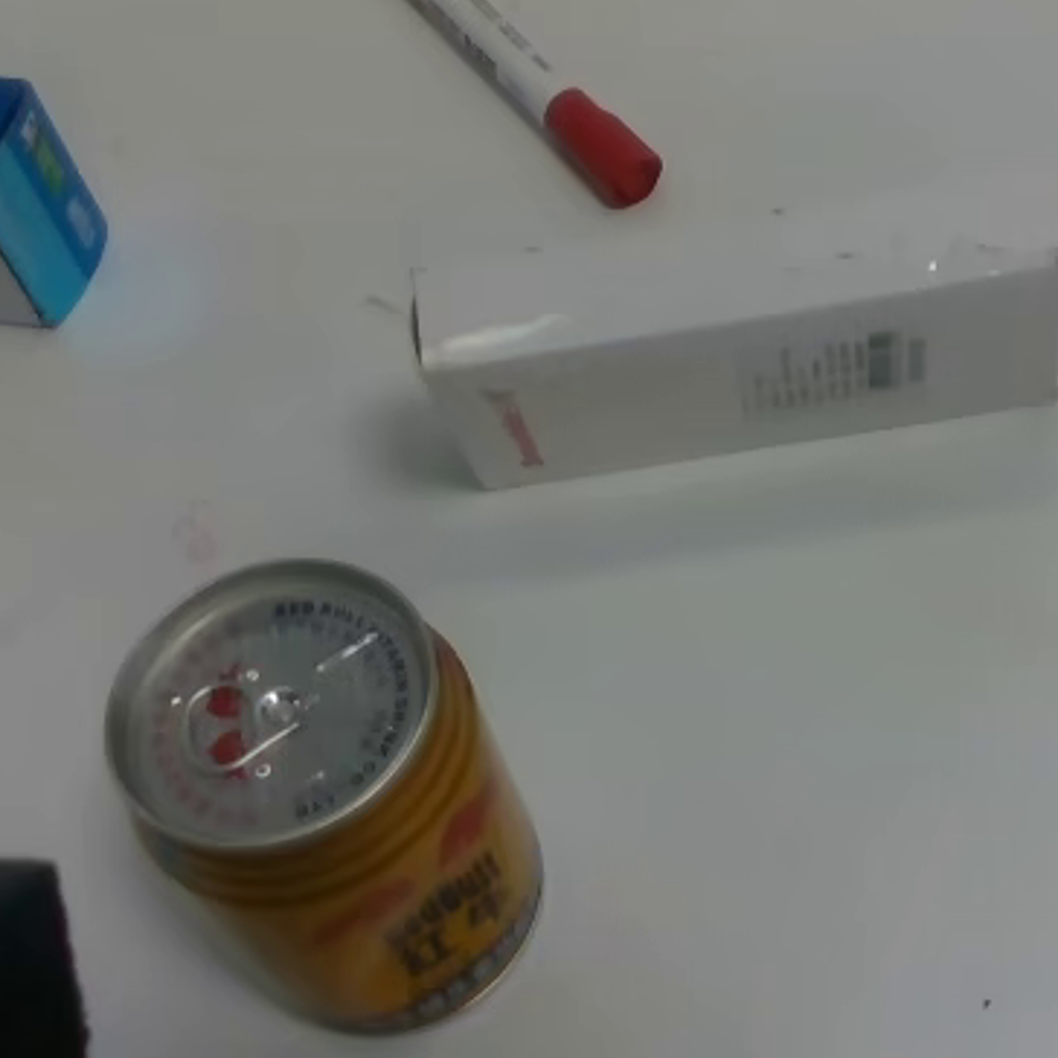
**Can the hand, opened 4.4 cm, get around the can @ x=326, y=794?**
no

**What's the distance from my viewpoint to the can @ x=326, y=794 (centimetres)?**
31.0

